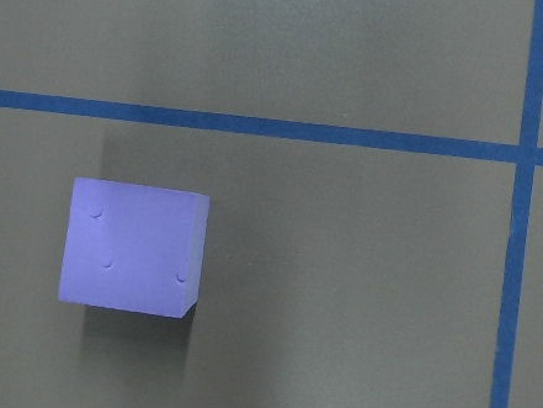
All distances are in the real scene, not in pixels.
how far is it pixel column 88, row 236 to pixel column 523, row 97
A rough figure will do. 0.25m
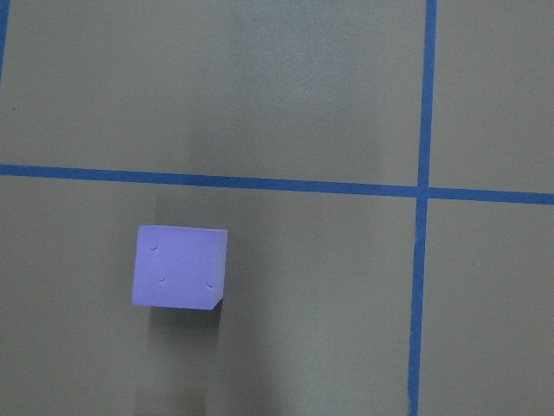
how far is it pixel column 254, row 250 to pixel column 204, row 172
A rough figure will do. 0.08m
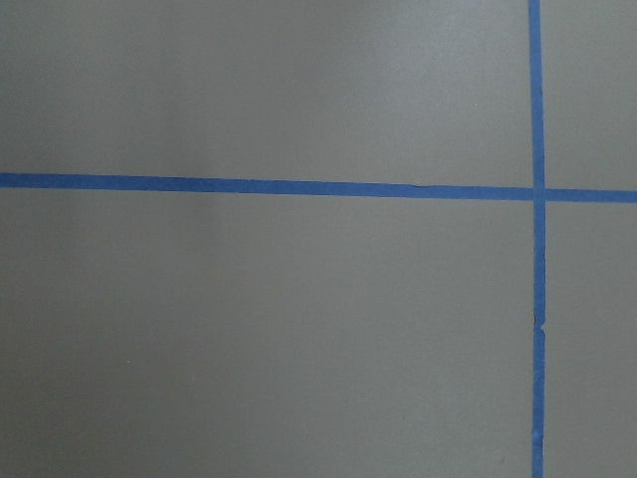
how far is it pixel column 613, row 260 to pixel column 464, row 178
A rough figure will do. 0.14m
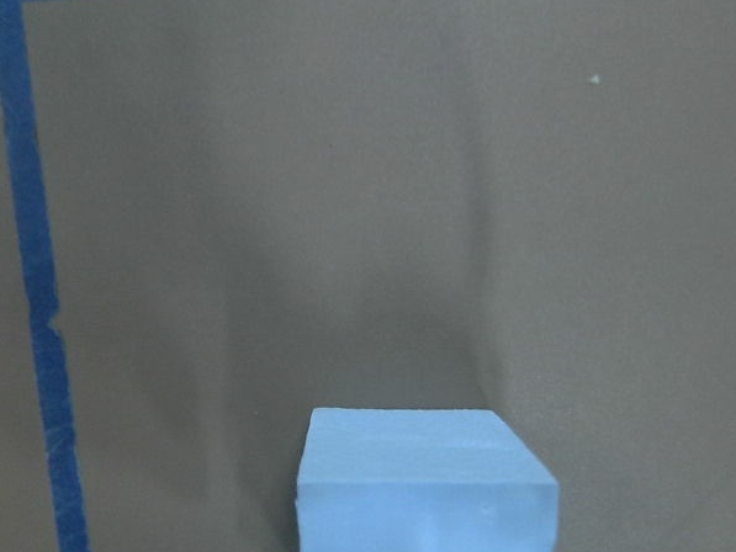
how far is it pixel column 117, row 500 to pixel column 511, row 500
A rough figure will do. 0.13m
